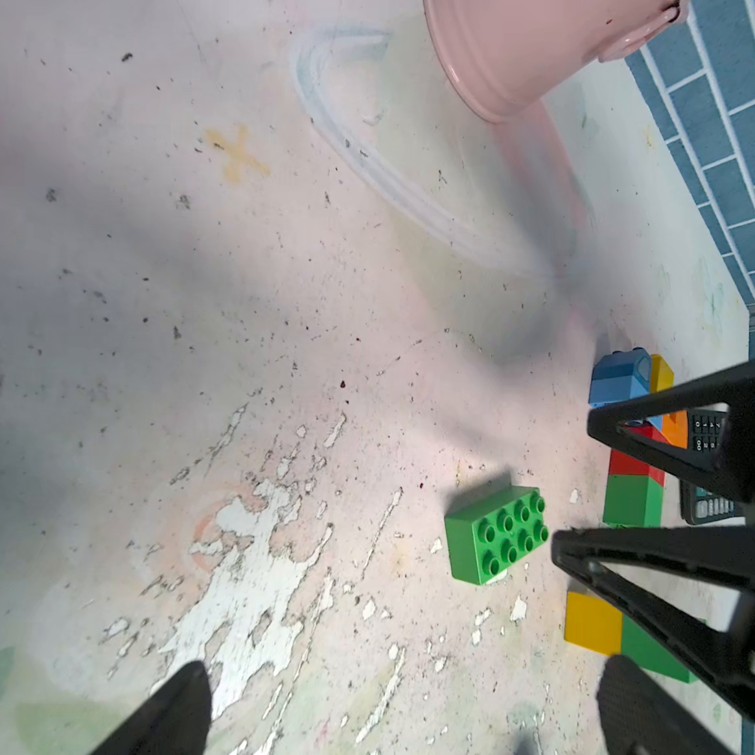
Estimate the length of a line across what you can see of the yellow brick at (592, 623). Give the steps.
True span ~ 3.6 cm
Endpoints: (566, 621), (622, 626)
Span in pixels = sqrt((622 - 566)**2 + (626 - 621)**2) = 56 px
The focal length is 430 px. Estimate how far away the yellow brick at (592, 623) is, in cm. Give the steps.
Depth = focal length * true span / span in pixels = 430 * 3.6 / 56 = 27.6 cm
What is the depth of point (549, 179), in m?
0.316
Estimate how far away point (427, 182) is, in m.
0.232
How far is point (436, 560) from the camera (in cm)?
22.6
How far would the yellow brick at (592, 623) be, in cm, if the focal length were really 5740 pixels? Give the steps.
Depth = focal length * true span / span in pixels = 5740 * 3.6 / 56 = 369.0 cm
